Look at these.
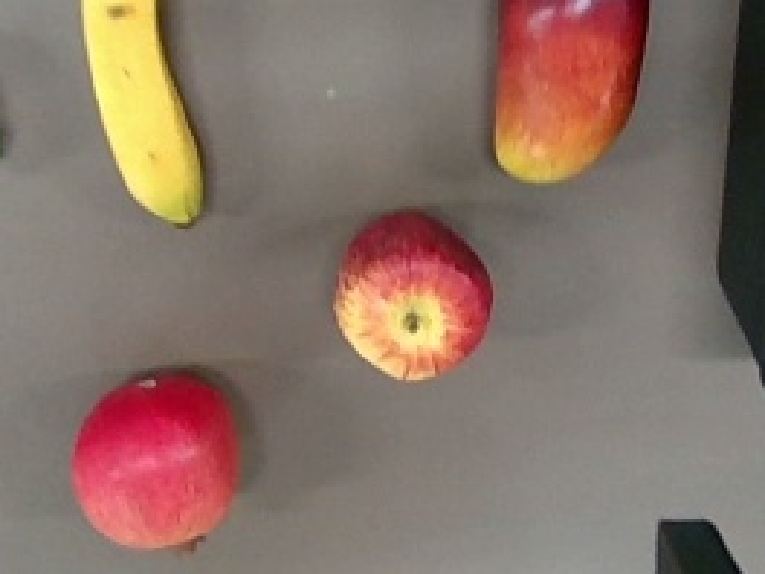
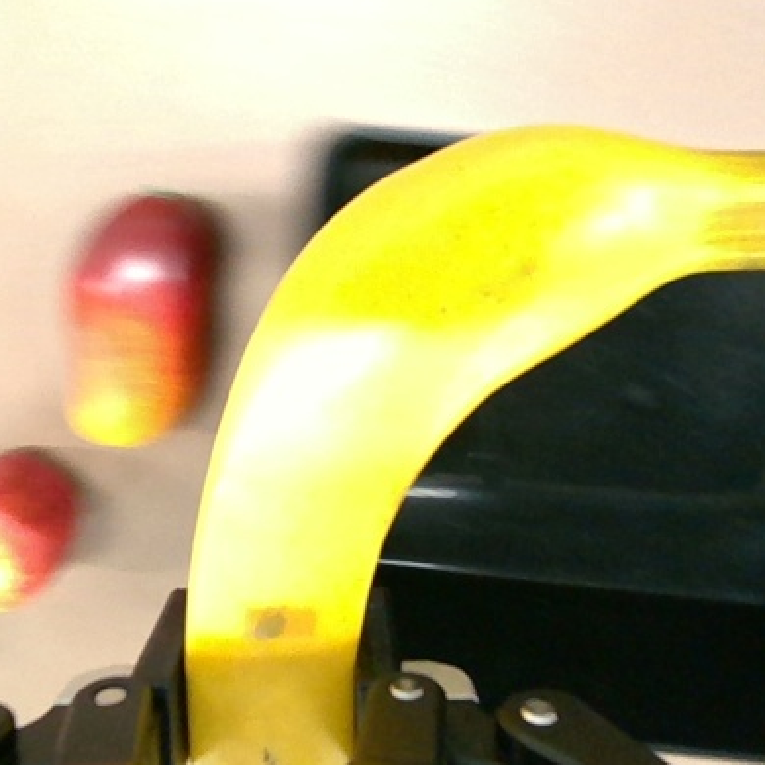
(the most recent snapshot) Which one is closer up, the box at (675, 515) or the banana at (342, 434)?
the banana

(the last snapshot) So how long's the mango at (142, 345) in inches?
4.3 in

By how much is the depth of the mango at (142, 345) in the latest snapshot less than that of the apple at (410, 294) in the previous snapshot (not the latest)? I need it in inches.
6.6 in

